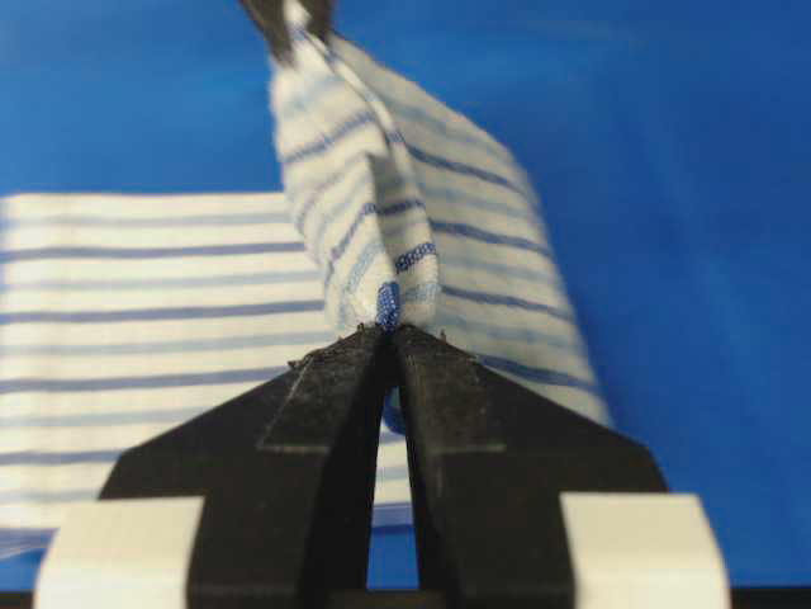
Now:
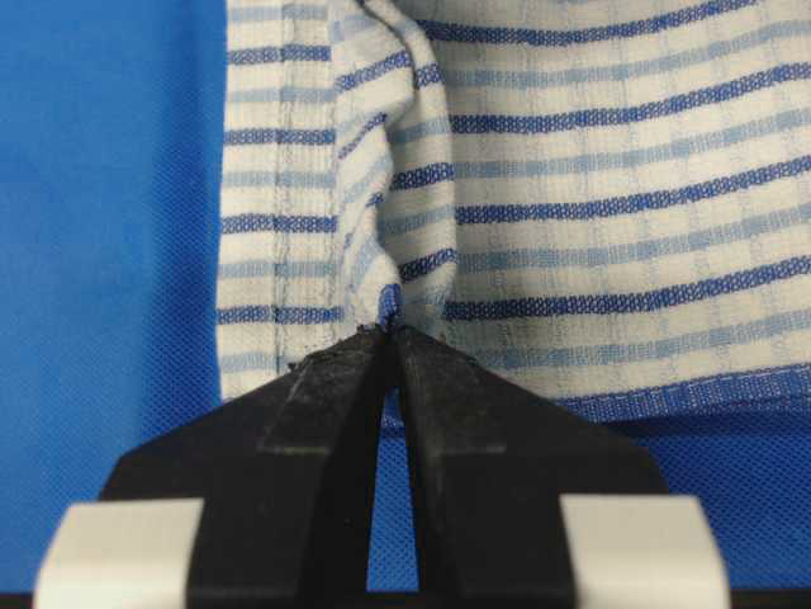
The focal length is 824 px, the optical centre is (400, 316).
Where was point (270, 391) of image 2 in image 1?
on the gripper
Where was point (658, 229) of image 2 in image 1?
hidden
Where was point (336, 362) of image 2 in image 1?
on the gripper
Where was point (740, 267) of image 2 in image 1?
hidden
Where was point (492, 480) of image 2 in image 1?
on the gripper
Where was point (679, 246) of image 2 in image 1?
hidden
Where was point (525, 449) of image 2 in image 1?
on the gripper
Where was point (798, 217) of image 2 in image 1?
hidden
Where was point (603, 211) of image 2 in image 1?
hidden
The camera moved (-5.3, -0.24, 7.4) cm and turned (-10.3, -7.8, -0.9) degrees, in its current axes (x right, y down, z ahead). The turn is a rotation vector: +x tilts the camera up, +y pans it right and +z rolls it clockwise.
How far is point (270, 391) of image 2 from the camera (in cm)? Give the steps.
Match in image 1: it moves with the camera, so can't triangulate
Depth by eye ≈ 11.3 cm
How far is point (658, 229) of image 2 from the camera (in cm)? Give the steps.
Match in image 1: hidden, so can't triangulate
Depth by eye ≈ 20.6 cm
